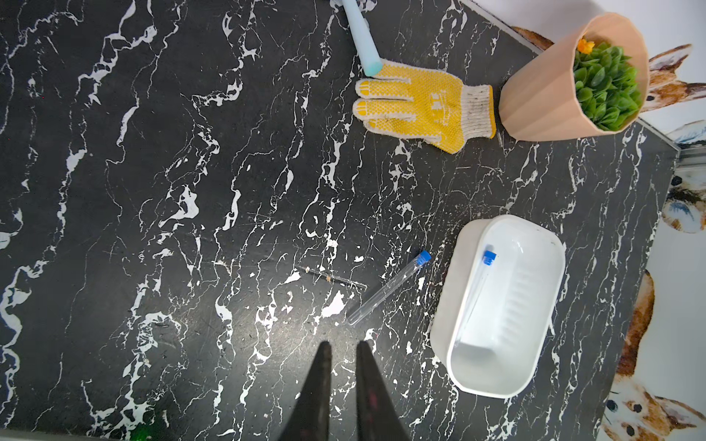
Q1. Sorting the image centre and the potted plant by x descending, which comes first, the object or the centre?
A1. the object

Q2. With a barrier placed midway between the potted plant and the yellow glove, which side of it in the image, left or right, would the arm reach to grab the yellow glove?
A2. left

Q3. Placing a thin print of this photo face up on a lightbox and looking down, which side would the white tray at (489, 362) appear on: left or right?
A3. right

